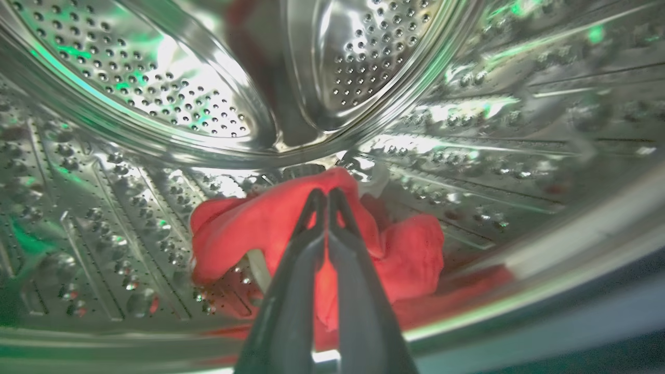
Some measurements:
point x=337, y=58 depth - 330 millimeters.
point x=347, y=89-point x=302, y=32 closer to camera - Point x=302, y=32.
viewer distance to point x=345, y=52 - 326 millimeters.
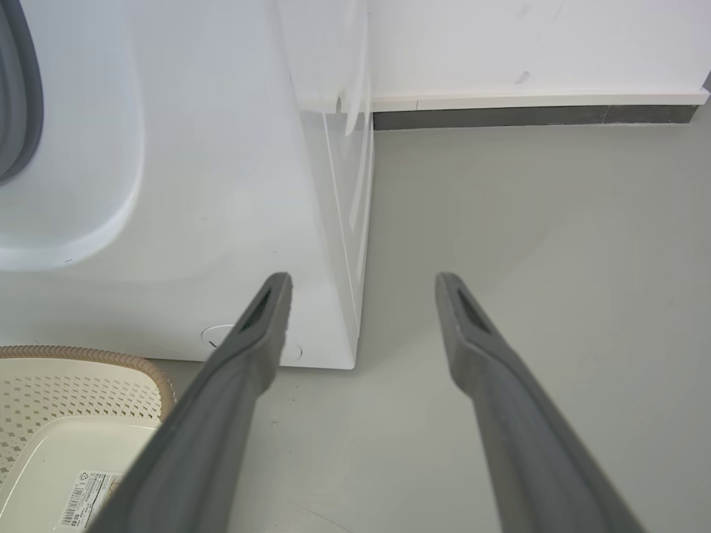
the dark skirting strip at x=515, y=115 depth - 772 millimeters.
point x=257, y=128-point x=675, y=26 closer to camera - Point x=257, y=128.
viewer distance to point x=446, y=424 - 429 millimeters.
